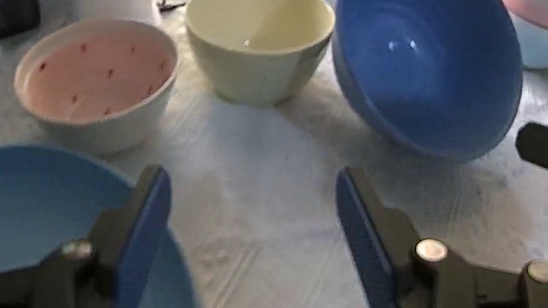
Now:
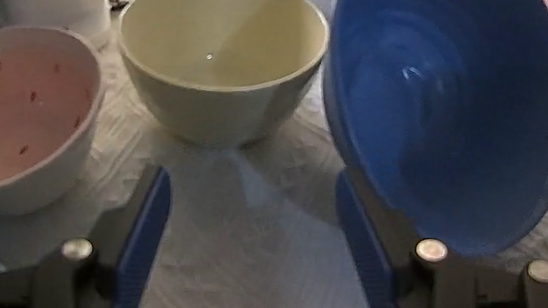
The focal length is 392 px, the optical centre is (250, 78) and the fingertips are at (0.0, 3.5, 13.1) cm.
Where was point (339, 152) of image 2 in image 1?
[347, 105]
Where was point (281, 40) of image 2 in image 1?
[299, 23]
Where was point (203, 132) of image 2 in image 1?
[246, 92]
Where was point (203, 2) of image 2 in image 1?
[240, 2]
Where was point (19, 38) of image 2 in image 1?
[101, 27]
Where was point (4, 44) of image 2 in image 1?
[89, 31]
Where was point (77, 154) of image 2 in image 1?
[153, 111]
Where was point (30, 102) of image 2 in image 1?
[108, 77]
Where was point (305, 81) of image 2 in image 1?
[320, 50]
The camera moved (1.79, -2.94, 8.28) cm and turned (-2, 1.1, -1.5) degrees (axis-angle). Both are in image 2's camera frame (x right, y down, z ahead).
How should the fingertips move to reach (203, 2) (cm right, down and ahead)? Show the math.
Same point in image 1: (240, 2)
Lens distortion: small
Without the rotation = (240, 2) rotated by (2, -1.1, 1.5) degrees = (235, -13)
Parallax in x = 235 − 203 = 32 px
Pixels from centre = 235 − 250 = -15 px
Depth = (focal length × move right − pixels from centre × move ahead) / parallax = (392 × 1.79 − (-15) × 8.28) / 32 = (701.68 − (-124.2)) / 32 = 825.88 / 32 = 25.8 cm
Right of the camera = (x − centre x) × depth / focal length = (203 − 250) × 25.8 / 392 = -3.1 cm
Down from the camera = (y − centre y) × depth / focal length = (2 − 78) × 25.8 / 392 = -5.0 cm
From the fingertips = (right, down, depth) − fingertips = (-3.1, -5.0, 25.8) − (0.0, 3.5, 13.1) = (-3.1, -8.5, 12.7) cm
Between the fingers? no
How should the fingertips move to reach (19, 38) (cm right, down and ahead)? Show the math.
Same point in image 1: (101, 27)
Lens distortion: too large to triangulate
Estimated depth ≈ 20.7 cm
Right of the camera ≈ -14.0 cm
Down from the camera ≈ -2.4 cm
From the fingertips = (right, down, depth) − fingertips = (-14.0, -2.4, 20.7) − (0.0, 3.5, 13.1) = (-14.0, -5.9, 7.6) cm
Between the fingers? no
